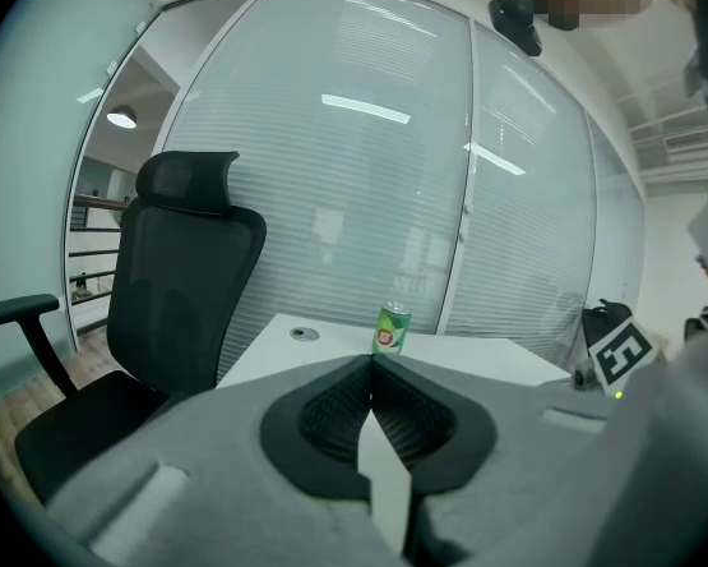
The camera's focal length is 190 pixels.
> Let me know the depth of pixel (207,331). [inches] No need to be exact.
15
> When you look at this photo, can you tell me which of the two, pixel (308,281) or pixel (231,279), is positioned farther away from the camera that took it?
pixel (308,281)
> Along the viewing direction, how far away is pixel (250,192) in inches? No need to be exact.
20
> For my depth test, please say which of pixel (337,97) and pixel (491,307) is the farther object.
pixel (491,307)
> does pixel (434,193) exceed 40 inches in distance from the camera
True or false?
False
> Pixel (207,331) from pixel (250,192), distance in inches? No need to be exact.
15
